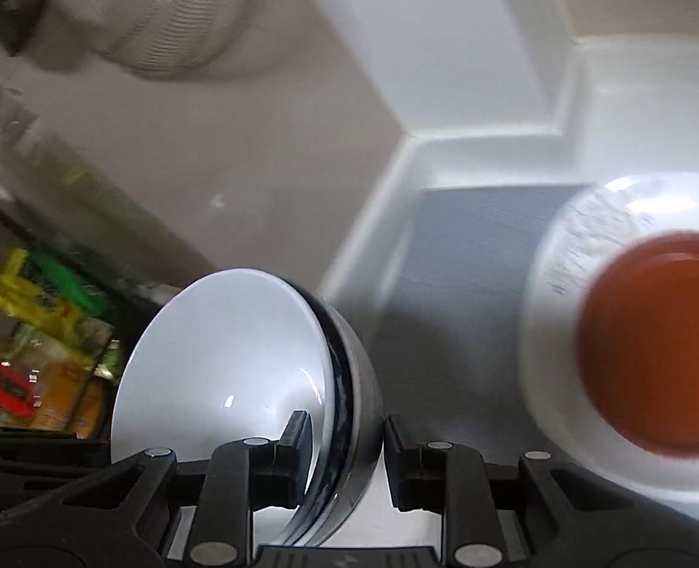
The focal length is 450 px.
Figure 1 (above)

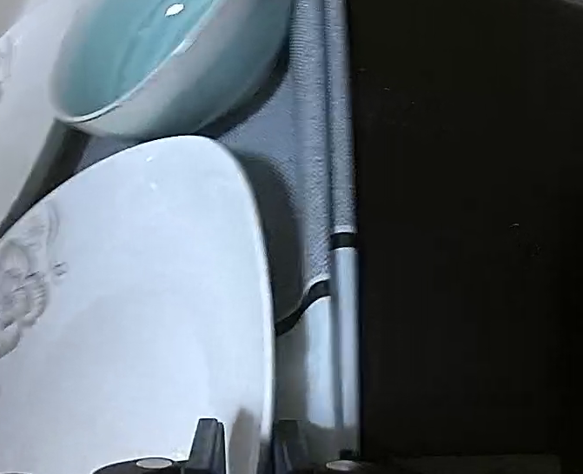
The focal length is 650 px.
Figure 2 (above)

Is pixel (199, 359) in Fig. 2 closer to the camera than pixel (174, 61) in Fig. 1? Yes.
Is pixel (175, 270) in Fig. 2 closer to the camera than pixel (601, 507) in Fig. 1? No.
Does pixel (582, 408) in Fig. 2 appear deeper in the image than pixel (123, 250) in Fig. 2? No.
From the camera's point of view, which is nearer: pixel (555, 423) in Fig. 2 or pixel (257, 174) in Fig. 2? pixel (555, 423) in Fig. 2
